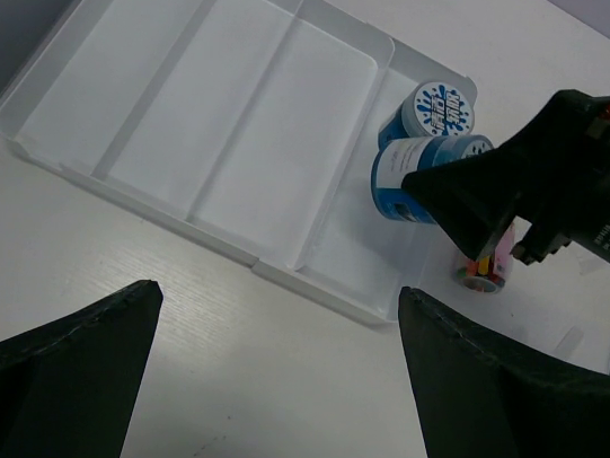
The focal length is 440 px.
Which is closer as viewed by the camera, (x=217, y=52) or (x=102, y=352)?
(x=102, y=352)

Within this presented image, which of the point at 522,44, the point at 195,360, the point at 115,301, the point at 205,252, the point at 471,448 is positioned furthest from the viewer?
the point at 522,44

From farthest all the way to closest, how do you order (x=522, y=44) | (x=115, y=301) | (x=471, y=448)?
(x=522, y=44) > (x=115, y=301) > (x=471, y=448)

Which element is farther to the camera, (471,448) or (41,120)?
(41,120)

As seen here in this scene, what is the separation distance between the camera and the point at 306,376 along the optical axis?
0.376m

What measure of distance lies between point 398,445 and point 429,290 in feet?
0.469

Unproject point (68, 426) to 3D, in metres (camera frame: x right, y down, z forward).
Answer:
(-0.050, 0.042, 0.090)

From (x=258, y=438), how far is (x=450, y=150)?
266 millimetres

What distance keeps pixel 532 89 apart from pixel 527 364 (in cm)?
54.5

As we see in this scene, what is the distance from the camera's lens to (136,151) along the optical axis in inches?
15.11

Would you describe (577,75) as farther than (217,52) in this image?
Yes

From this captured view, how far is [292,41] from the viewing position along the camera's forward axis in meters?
0.456

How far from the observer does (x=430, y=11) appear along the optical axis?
1.715 ft

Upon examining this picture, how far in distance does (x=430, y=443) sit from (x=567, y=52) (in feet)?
2.008

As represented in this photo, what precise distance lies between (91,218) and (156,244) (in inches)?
2.21

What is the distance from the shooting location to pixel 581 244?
250 millimetres

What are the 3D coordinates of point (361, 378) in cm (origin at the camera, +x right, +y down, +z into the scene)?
(5.0, 13.2, 38.8)

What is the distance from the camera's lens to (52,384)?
84 millimetres

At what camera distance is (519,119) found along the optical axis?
1.702ft

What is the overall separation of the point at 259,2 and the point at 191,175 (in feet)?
0.668

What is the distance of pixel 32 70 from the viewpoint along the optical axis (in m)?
0.348

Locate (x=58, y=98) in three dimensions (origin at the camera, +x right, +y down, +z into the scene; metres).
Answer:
(-0.213, -0.112, 0.378)

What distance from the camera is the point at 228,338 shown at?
36.7cm
